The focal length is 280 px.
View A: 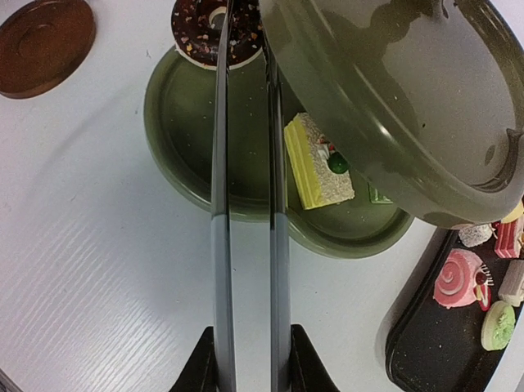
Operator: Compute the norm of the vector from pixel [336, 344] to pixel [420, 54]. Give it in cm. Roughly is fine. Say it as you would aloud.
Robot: twenty-one centimetres
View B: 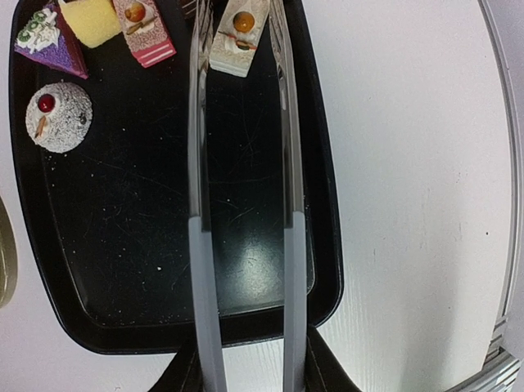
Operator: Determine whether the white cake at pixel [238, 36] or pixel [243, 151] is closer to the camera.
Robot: the white cake at pixel [238, 36]
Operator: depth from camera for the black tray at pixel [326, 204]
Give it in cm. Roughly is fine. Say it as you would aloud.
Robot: nineteen centimetres
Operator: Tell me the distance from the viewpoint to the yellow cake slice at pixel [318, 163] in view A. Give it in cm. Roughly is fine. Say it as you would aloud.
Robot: eighteen centimetres
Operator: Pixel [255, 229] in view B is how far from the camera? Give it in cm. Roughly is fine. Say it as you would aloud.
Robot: twenty-one centimetres
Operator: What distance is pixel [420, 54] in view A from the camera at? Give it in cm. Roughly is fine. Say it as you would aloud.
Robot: nine centimetres
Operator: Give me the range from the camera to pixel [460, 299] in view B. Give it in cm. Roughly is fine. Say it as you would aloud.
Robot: twenty-four centimetres
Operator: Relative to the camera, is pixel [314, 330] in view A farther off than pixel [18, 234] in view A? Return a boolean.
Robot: true
